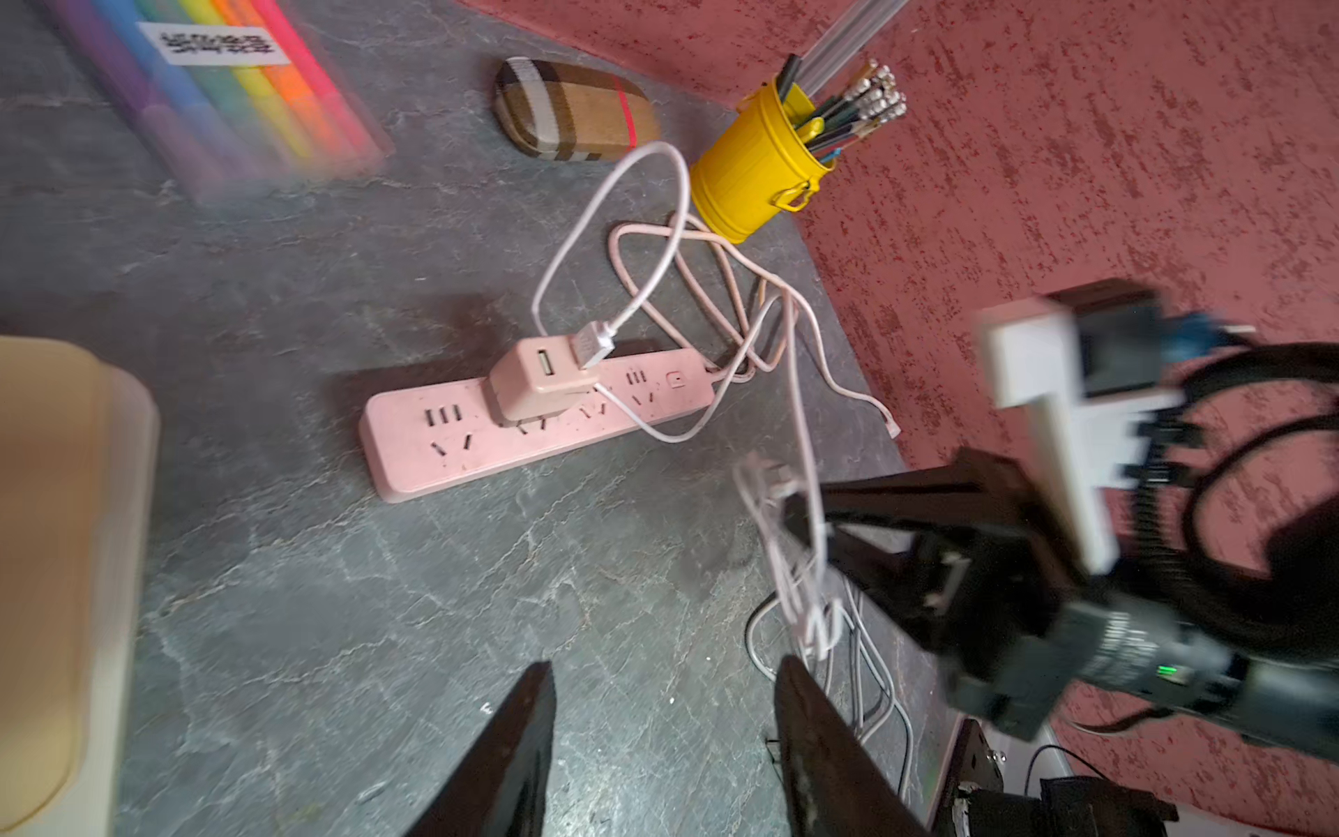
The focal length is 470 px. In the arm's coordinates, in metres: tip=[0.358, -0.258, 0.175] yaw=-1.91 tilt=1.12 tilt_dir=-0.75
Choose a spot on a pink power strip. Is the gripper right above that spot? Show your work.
Pink power strip: pixel (434, 441)
Going straight down, the gripper lands at: (426, 685)
Offset right in the picture ≈ -0.025 m
Offset up in the picture ≈ 0.092 m
Picture right, in the arm's axes = (cos(yaw), sin(yaw)) = (cos(-1.91), sin(-1.91)) = (-0.333, -0.943)
Picture up, in the arm's axes = (-sin(yaw), cos(yaw)) = (0.943, -0.333)
Move = offset right × picture right + offset up × picture up = -0.025 × (-0.333, -0.943) + 0.092 × (0.943, -0.333) = (0.095, -0.007) m
Goal = tip + move = (0.358, -0.258) + (0.095, -0.007) = (0.453, -0.265) m
Distance to move = √(0.095² + (-0.007)²) = 0.095 m
Lined up (within 0.02 m)? 0.095 ≥ 0.02, so no
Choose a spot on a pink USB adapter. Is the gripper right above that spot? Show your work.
Pink USB adapter: pixel (539, 376)
Going straight down, the gripper lands at: (426, 685)
Offset right in the picture ≈ 0.001 m
Offset up in the picture ≈ 0.113 m
Picture right, in the arm's axes = (cos(yaw), sin(yaw)) = (cos(-1.91), sin(-1.91)) = (-0.333, -0.943)
Picture up, in the arm's axes = (-sin(yaw), cos(yaw)) = (0.943, -0.333)
Move = offset right × picture right + offset up × picture up = 0.001 × (-0.333, -0.943) + 0.113 × (0.943, -0.333) = (0.106, -0.039) m
Goal = tip + move = (0.358, -0.258) + (0.106, -0.039) = (0.464, -0.297) m
Distance to move = √(0.106² + (-0.039)²) = 0.113 m
Lined up (within 0.02 m)? 0.113 ≥ 0.02, so no
